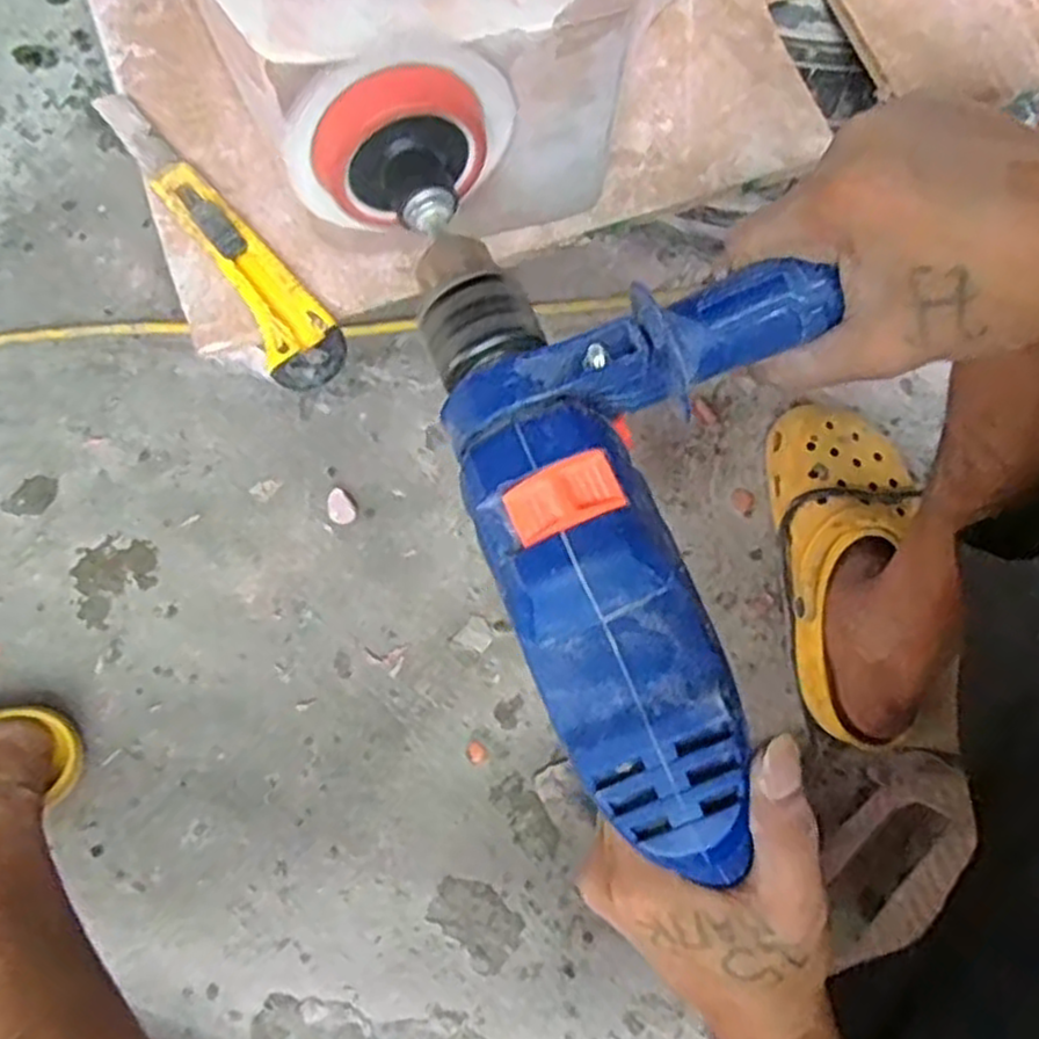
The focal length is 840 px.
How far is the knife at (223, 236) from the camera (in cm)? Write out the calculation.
Edge pixels: (122, 94), (314, 388)
Physical size across the view ≈ 17.9 cm
Size in the image = √((314 - 122)² + (388 - 94)²) = 351 px
Distance from the camera = focal length · physical size / size in the image = 840 · 17.9 / 351 = 42.8 cm
